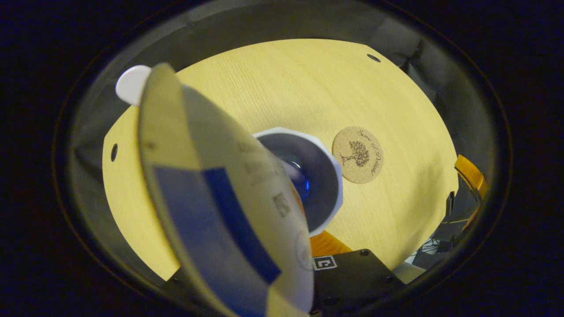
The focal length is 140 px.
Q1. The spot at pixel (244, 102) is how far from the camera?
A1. ~20.4 cm

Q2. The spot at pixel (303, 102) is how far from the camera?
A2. ~20.6 cm

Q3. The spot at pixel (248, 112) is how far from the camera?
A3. ~20.2 cm

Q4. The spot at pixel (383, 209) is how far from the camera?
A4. ~17.7 cm

